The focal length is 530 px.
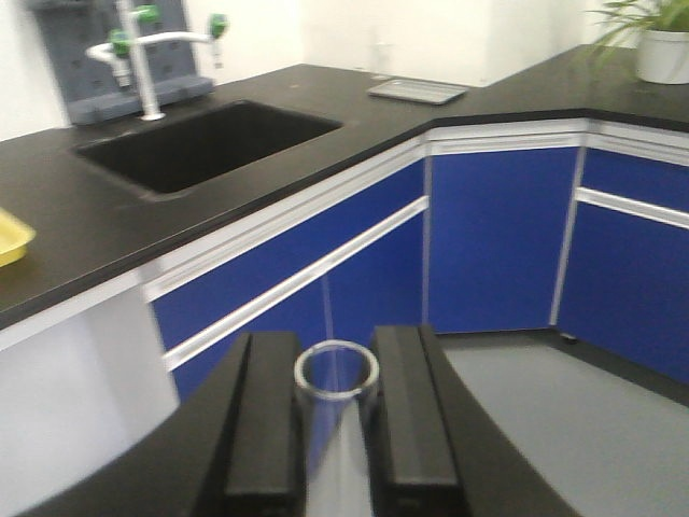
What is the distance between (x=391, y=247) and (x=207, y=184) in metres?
0.53

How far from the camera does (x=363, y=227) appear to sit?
1.21m

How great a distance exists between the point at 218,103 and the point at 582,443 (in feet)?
4.24

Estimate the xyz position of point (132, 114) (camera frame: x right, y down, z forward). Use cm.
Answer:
(-51.6, -31.1, 137.6)

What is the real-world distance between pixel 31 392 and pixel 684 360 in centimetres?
151.7

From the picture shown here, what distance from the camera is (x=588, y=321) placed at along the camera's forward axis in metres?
1.50

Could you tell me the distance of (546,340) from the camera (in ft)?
5.42

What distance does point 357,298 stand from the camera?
127.4cm

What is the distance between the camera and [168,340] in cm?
88.8

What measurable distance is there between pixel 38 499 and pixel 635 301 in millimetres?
1465

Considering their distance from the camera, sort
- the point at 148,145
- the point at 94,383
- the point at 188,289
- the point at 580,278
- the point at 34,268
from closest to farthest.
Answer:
the point at 34,268, the point at 188,289, the point at 94,383, the point at 148,145, the point at 580,278

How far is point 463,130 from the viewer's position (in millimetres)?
1282

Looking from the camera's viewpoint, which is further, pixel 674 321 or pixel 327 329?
pixel 674 321

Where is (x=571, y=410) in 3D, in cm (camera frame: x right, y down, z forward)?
(63.4, 46.9, 142.3)

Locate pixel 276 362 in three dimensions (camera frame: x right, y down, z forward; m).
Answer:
(-0.011, 0.025, 0.103)

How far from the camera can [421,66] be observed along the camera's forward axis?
154.6 centimetres

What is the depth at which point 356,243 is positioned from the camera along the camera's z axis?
1.21m

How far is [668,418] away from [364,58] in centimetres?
132.1

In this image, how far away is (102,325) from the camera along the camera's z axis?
1033 mm

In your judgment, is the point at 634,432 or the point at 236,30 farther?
the point at 236,30

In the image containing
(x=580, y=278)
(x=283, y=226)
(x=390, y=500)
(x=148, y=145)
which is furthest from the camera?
(x=580, y=278)

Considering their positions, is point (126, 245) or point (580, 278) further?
point (580, 278)

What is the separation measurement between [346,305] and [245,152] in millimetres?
571
